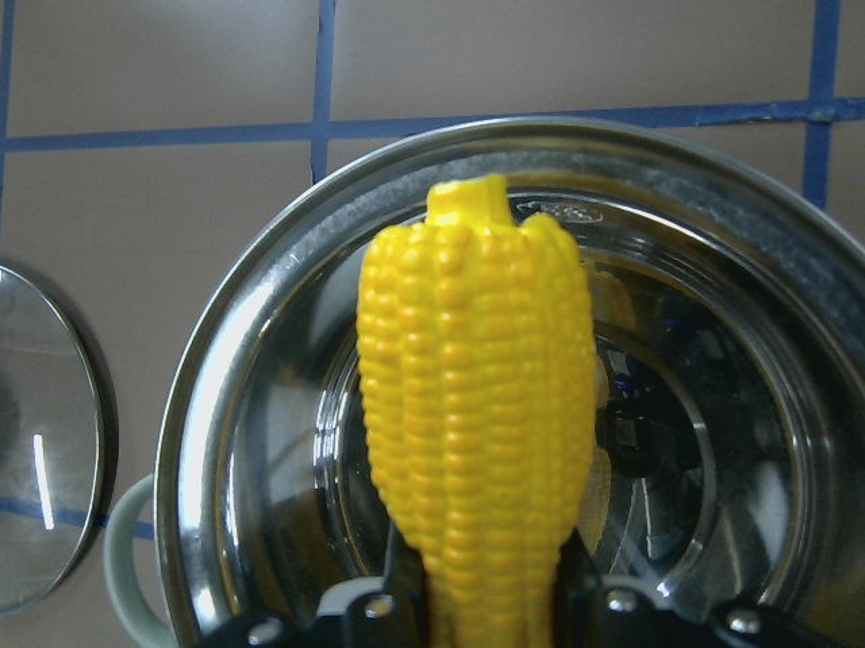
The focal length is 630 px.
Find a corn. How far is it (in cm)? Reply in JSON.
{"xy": [476, 343], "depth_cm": 11.9}
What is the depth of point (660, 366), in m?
0.25
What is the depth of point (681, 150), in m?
0.17
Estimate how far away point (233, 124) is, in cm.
36.3
